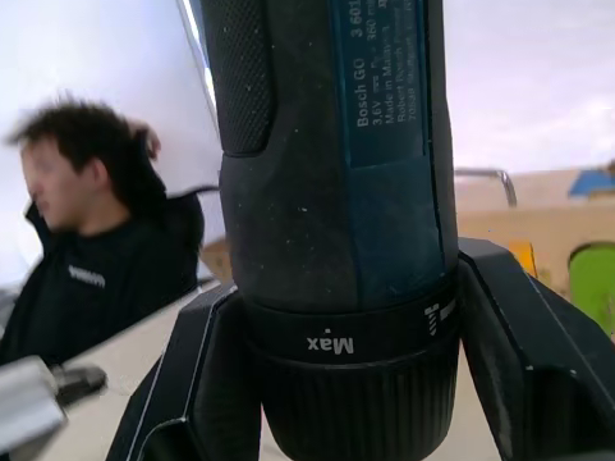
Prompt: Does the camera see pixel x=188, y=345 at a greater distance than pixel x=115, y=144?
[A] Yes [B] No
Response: [B] No

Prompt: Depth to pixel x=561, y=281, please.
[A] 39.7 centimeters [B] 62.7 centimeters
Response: [A] 39.7 centimeters

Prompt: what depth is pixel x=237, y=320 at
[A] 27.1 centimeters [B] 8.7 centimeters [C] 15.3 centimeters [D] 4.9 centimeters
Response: [B] 8.7 centimeters

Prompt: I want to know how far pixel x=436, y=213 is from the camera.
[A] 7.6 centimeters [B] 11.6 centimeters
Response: [A] 7.6 centimeters

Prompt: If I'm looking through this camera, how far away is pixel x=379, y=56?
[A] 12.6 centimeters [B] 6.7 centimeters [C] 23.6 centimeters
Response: [B] 6.7 centimeters

